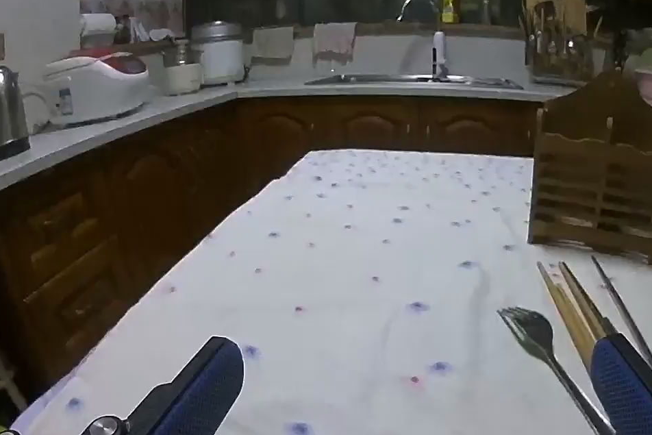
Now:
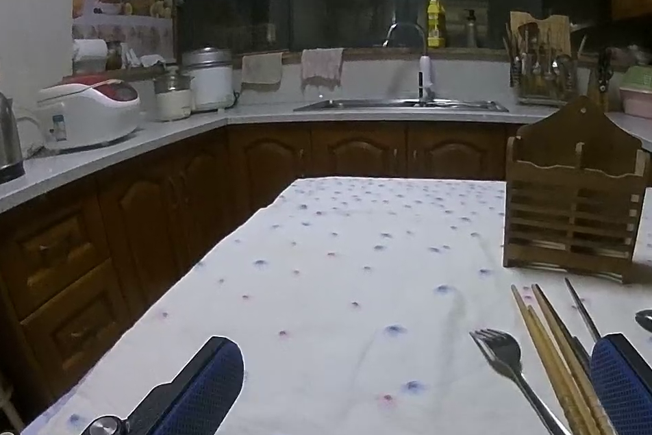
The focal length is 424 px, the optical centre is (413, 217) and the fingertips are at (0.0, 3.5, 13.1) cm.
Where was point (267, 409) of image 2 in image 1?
[283, 392]
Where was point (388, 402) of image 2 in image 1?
[415, 384]
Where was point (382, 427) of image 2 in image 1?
[408, 411]
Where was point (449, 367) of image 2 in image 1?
[477, 347]
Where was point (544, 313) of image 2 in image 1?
[573, 291]
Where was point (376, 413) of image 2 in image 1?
[401, 396]
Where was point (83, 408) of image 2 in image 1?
[83, 393]
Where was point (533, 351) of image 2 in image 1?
[563, 331]
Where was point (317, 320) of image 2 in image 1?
[335, 296]
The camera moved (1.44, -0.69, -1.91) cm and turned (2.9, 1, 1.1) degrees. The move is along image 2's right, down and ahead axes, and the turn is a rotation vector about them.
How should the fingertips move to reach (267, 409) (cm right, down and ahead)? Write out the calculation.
Match in image 1: (283, 392)
Lens distortion: too large to triangulate
Depth by eye ≈ 24.2 cm
Right of the camera ≈ -9.4 cm
Down from the camera ≈ 12.4 cm
Offset = (right, down, depth) - fingertips = (-9.4, 12.4, 24.2) - (0.0, 3.5, 13.1) = (-9.4, 8.9, 11.1) cm
Between the fingers? no
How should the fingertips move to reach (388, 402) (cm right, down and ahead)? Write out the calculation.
Match in image 1: (415, 384)
Lens distortion: significant, but it mostly cancels in the depth
Without the rotation = (415, 384) rotated by (-2.9, -1, -1.1) degrees = (411, 409)
Disparity in x = 411 - 388 = 23 px
Pixels from centre = 411 - 413 = -2 px
Depth = (focal length × move right - pixels from centre × move ahead) / disparity = (424 × 1.44 - (-2) × (-1.91)) / 23 = (610.56 - 3.82) / 23 = 606.74 / 23 = 26.4 cm
Right of the camera ≈ -1.7 cm
Down from the camera ≈ 12.4 cm
Offset = (right, down, depth) - fingertips = (-1.7, 12.4, 26.4) - (0.0, 3.5, 13.1) = (-1.7, 8.9, 13.3) cm
Between the fingers? no
